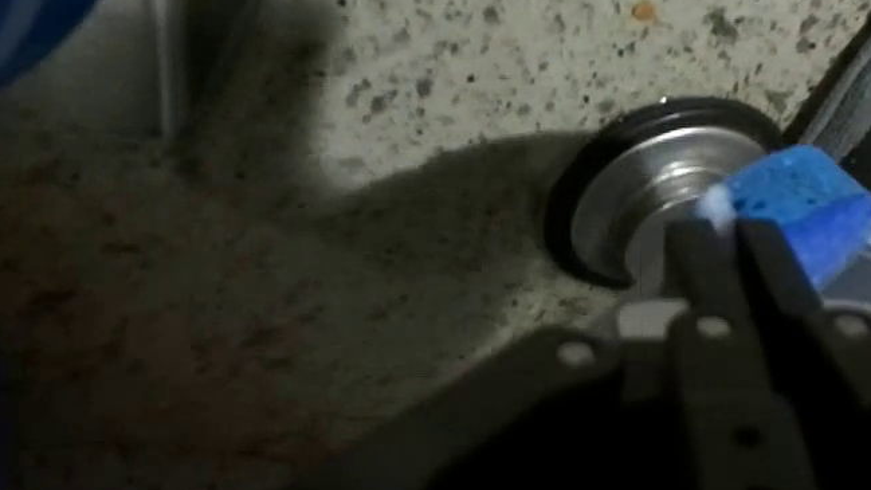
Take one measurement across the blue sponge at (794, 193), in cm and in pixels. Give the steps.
Physical size ~ 2.5 cm
Edge pixels: (759, 161), (858, 251)
Apparent size = sqrt((858 - 759)**2 + (251 - 161)**2) = 134 px
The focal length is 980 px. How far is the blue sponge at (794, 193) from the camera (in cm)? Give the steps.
Distance = focal length * physical size / apparent size = 980 * 2.5 / 134 = 18.3 cm
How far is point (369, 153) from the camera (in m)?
0.282
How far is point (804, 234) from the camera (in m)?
0.169
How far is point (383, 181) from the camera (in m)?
0.291
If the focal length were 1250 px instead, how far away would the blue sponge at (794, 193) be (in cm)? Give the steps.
Distance = focal length * physical size / apparent size = 1250 * 2.5 / 134 = 23.3 cm
